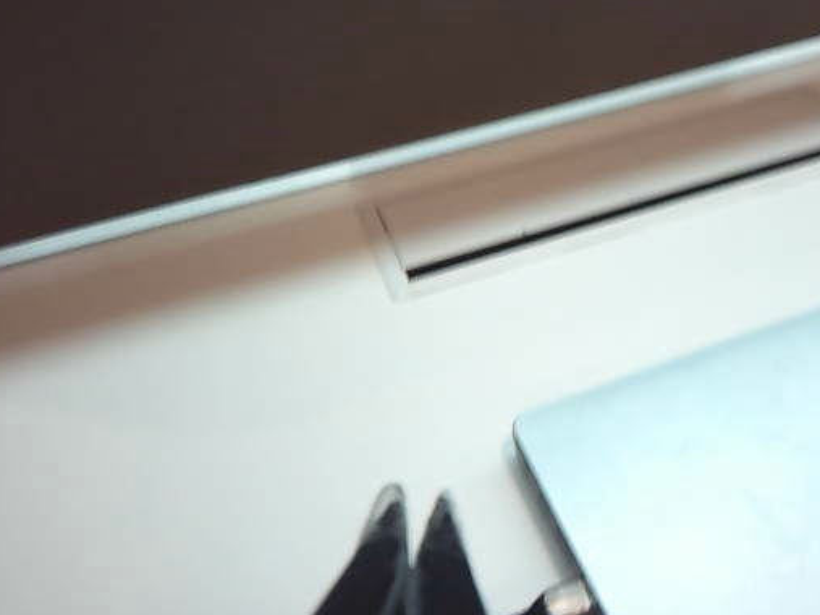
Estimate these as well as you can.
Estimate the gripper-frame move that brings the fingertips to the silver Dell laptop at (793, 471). 5.4 in right, 6.3 in down and 6.3 in forward
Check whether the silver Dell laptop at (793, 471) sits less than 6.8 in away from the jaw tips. No
